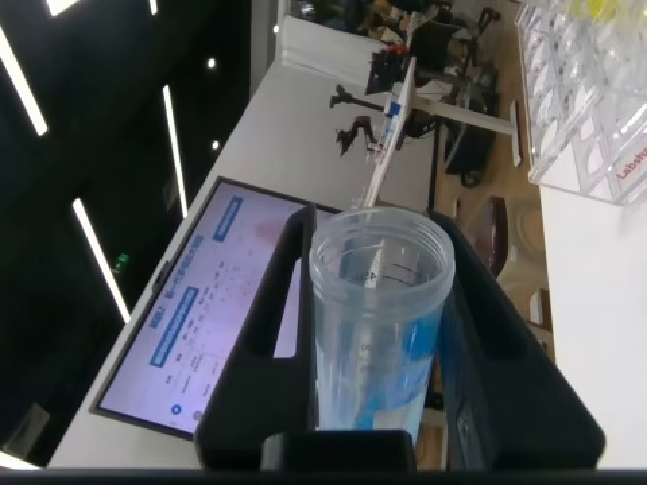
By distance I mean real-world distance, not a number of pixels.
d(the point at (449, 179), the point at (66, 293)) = 4.10 meters.
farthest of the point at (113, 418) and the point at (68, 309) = The point at (68, 309).
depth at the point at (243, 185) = 3.57 meters.
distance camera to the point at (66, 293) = 4.69 meters.
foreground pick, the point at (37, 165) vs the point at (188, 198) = The point at (37, 165).
